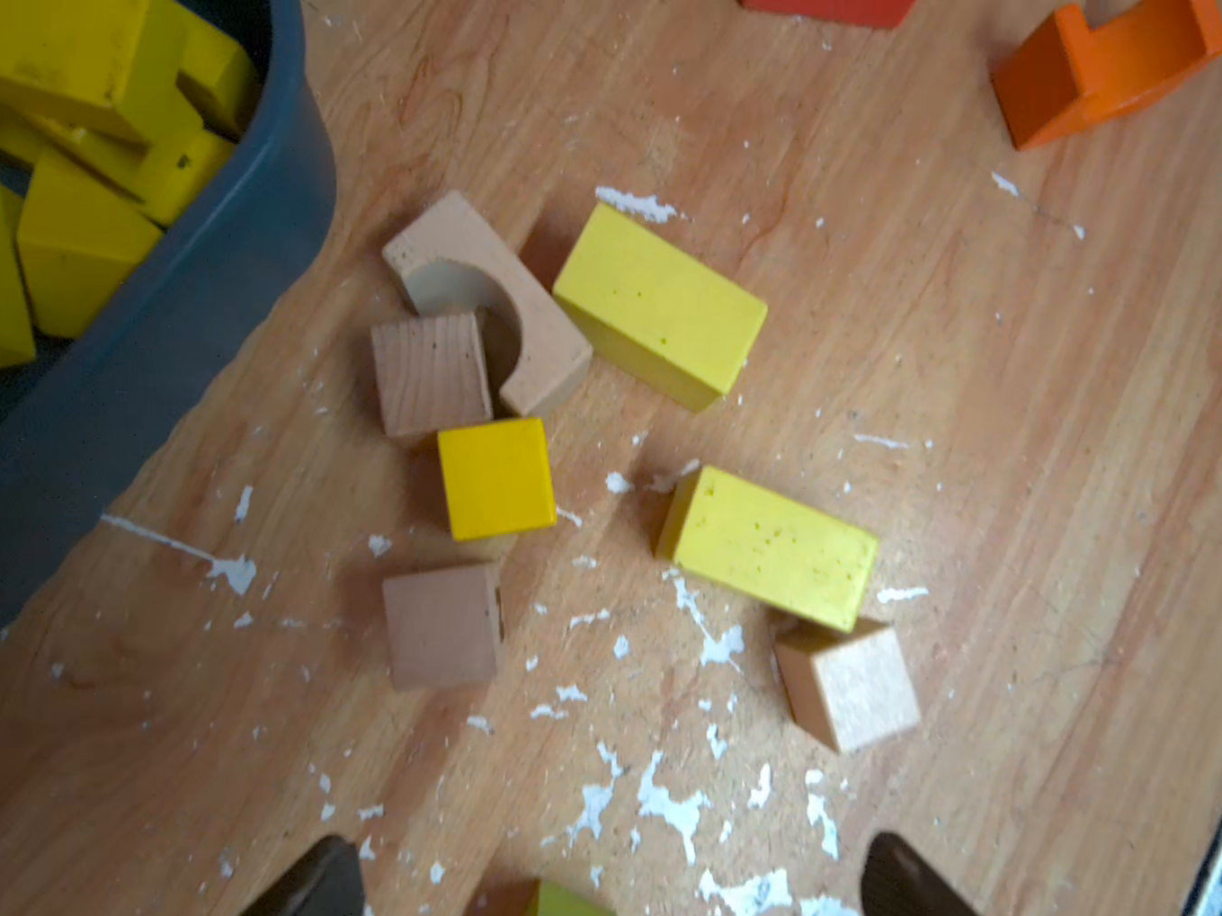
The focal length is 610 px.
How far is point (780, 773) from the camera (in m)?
0.206
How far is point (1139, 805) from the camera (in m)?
0.220
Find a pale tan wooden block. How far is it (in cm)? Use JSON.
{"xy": [457, 267], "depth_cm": 17.4}
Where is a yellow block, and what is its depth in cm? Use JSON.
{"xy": [673, 324], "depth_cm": 17.7}
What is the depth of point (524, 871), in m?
0.195
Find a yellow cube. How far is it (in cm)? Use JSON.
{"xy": [499, 492], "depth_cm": 17.0}
